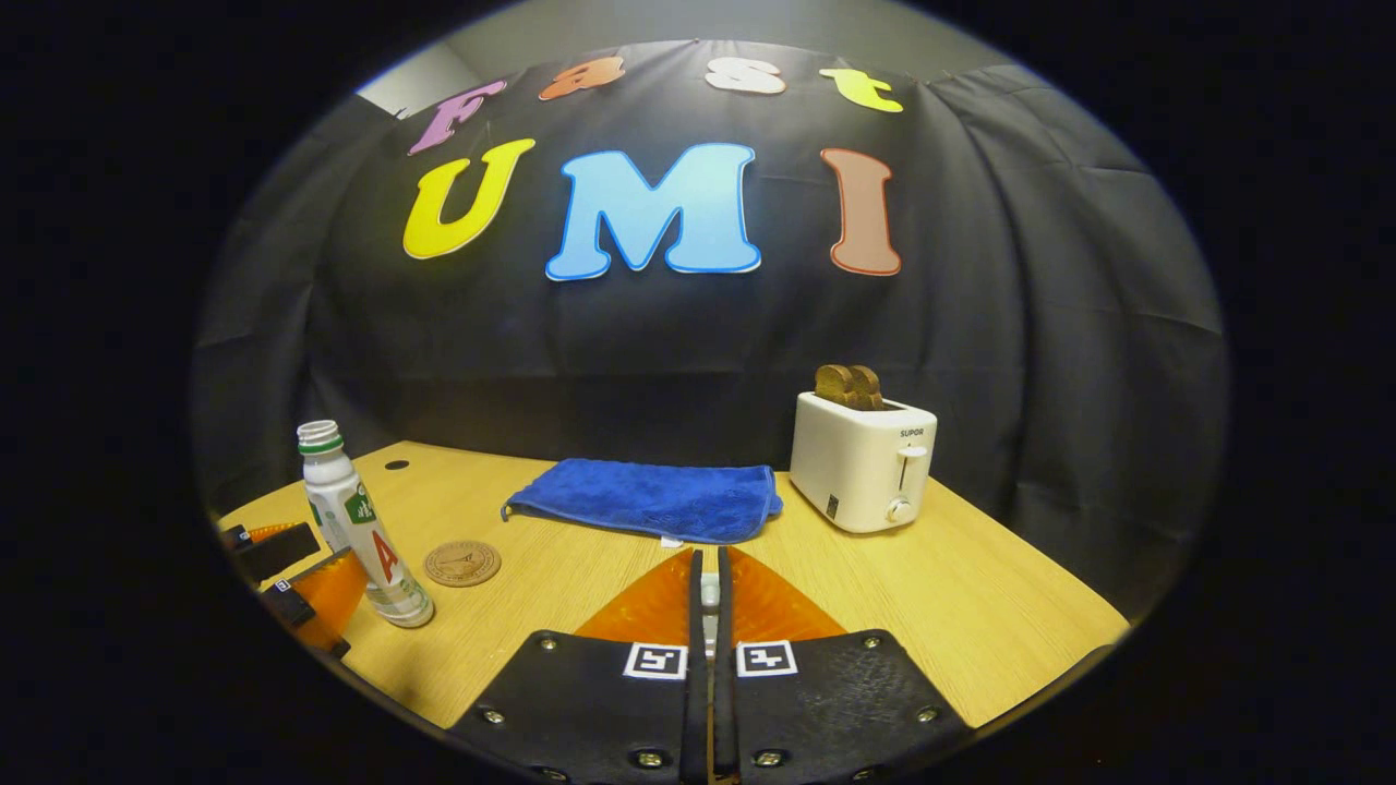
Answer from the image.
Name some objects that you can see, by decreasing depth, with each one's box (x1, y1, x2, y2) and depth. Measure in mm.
- brown letter I: [820, 148, 901, 276]; 557 mm
- blue letter M: [546, 143, 760, 280]; 527 mm
- blue towel: [501, 459, 783, 544]; 417 mm
- white toaster: [790, 391, 937, 533]; 357 mm
- round brown coaster: [424, 541, 501, 587]; 267 mm

